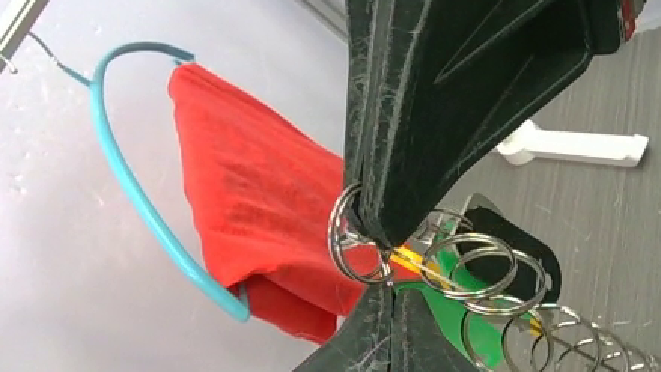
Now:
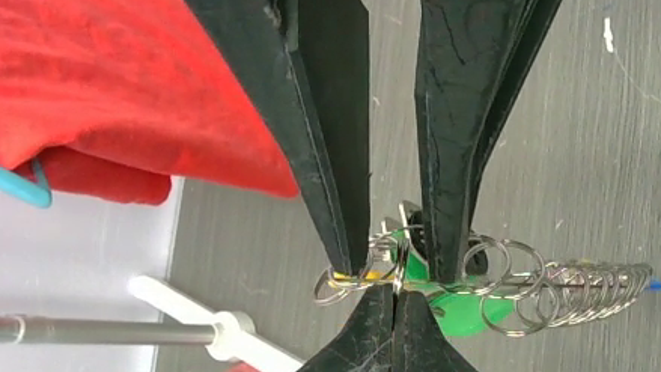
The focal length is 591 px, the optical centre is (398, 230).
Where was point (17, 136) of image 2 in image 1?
[235, 263]
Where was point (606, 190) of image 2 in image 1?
out of view
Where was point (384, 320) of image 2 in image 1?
on the gripper
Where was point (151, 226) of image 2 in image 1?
out of view
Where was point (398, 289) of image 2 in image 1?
moved
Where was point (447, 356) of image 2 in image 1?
on the gripper
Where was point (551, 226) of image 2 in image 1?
out of view
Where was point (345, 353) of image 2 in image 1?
on the gripper
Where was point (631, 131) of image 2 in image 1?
out of view
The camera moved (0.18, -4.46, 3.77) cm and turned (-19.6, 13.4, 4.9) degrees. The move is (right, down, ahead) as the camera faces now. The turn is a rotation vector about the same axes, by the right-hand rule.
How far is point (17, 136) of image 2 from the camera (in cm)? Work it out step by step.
In image 1: (235, 263)
Lens distortion: small
With the camera's turn undone = (235, 263) rotated by (19.6, -13.4, -4.9) degrees = (56, 71)
Disparity in y = 71 - 136 = -65 px
Pixels from centre = 71 - 230 = -159 px
Depth = (focal length * move down - pixels from centre * move ahead) / disparity = (591 * (-4.46) - (-159) * 3.77) / (-65) = (-2635.86 - (-599.43)) / (-65) = -2036.43 / (-65) = 31.3 cm
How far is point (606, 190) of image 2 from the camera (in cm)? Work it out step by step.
In image 1: out of view, so can't triangulate
Estimated depth ~ 49.7 cm
